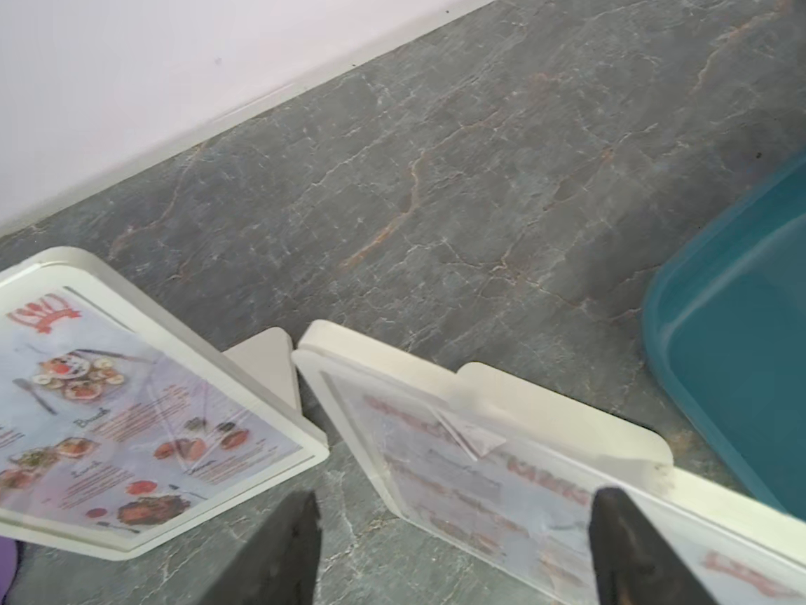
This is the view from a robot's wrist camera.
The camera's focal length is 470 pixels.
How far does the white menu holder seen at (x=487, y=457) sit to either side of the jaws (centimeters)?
1.4 centimetres to the right.

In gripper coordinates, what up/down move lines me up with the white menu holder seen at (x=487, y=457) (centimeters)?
3.2 centimetres down.

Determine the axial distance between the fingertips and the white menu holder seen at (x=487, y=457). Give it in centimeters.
Approximately 4.2 centimetres.

